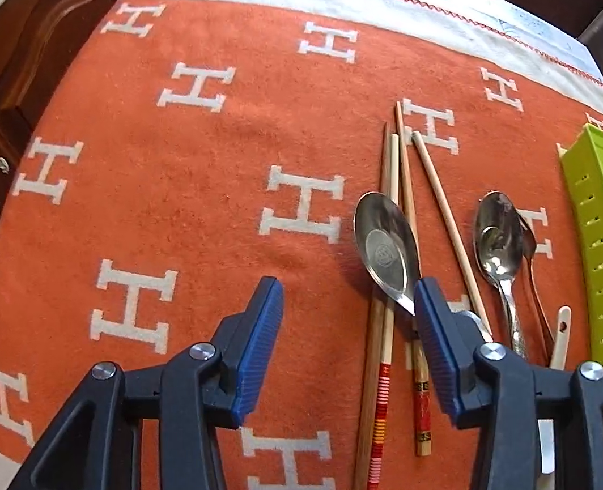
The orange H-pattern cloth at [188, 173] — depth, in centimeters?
20.0 centimeters
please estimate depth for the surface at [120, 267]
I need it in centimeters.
17.7 centimeters
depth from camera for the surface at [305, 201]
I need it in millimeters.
206 millimeters
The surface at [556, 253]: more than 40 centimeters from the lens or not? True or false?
False
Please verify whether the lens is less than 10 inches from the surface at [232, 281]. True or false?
True
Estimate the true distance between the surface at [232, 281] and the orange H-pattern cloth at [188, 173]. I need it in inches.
2.8 inches
